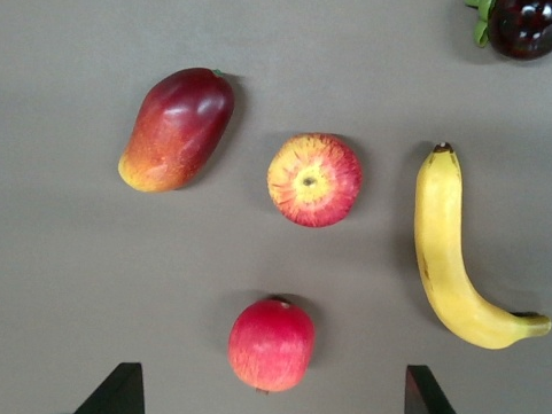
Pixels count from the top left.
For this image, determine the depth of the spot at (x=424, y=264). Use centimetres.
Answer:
About 35.9 centimeters
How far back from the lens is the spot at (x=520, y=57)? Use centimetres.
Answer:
About 31.1 centimeters
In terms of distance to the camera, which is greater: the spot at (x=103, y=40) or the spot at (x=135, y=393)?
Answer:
The spot at (x=103, y=40)
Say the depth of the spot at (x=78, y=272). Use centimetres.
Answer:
About 46.0 centimeters
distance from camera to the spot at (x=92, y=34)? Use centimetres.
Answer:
About 40.2 centimeters
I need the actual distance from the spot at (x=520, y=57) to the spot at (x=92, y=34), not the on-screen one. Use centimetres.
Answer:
About 35.1 centimeters
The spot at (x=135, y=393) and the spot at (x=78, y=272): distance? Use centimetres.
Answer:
About 34.9 centimeters
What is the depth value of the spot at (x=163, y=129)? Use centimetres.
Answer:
About 35.0 centimeters
